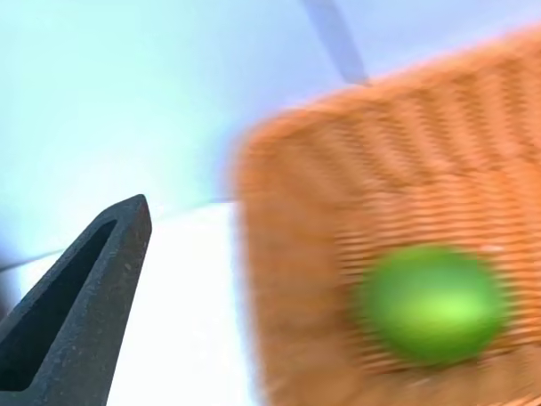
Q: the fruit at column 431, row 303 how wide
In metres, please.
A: around 0.085 m
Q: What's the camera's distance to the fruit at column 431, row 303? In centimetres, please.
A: around 30.2 cm
